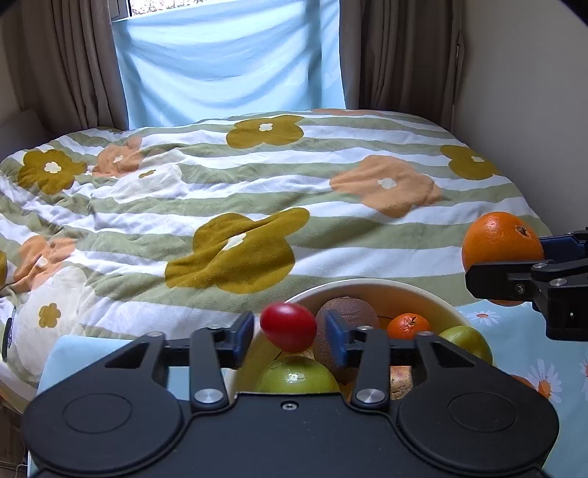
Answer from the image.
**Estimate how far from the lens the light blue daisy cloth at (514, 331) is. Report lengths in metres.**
0.196 metres

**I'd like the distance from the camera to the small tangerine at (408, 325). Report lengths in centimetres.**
18.4 centimetres

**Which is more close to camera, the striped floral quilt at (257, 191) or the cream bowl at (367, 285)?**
the cream bowl

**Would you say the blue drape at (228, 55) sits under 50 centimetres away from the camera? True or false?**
false

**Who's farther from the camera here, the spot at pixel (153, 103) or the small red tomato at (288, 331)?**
the spot at pixel (153, 103)

